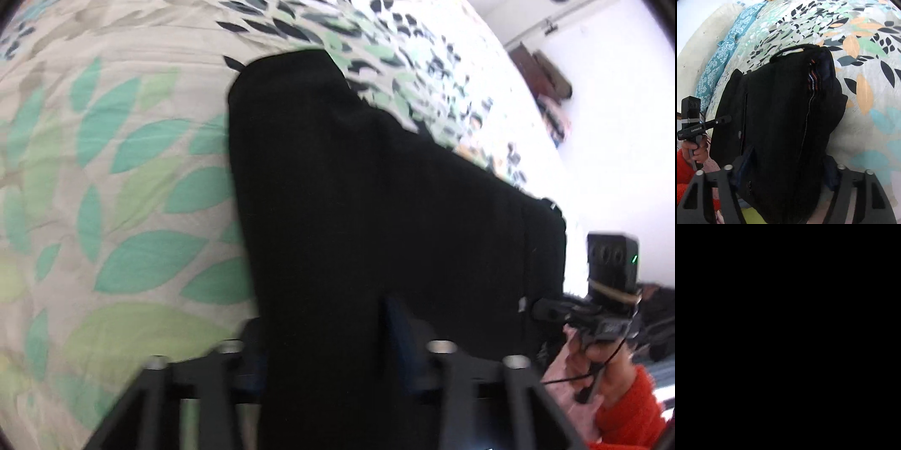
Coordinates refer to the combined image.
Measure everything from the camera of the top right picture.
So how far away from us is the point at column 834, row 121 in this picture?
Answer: Close to 9.7 cm.
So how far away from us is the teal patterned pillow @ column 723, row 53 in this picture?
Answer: Close to 63.6 cm.
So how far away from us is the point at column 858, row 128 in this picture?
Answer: Close to 8.9 cm.
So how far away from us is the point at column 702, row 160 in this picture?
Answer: Close to 20.1 cm.
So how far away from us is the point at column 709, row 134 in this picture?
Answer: Close to 43.5 cm.
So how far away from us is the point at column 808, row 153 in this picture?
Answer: Close to 9.0 cm.
